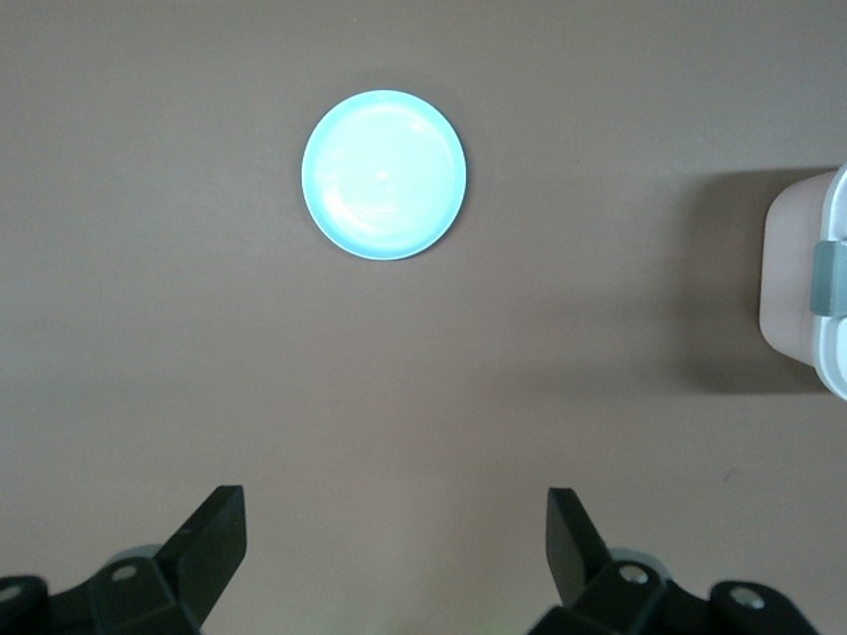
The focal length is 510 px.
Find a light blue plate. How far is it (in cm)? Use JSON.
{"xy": [384, 159], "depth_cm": 57.9}
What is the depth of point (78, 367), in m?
0.641
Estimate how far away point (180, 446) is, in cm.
65.0
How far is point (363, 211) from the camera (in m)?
0.590
